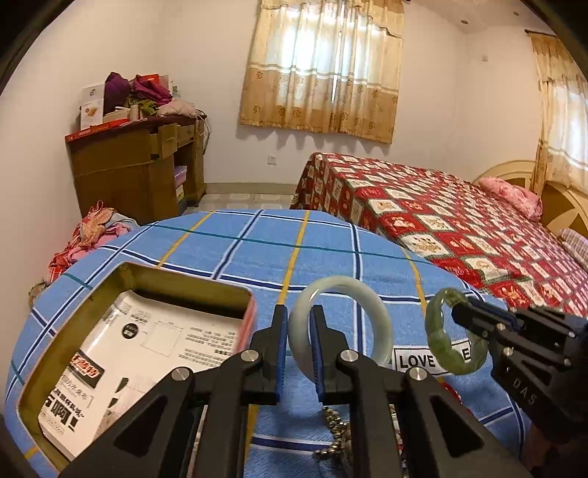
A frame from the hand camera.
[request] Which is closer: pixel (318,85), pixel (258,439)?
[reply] Pixel (258,439).
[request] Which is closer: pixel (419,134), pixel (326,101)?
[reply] Pixel (326,101).
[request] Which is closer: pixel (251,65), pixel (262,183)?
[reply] Pixel (251,65).
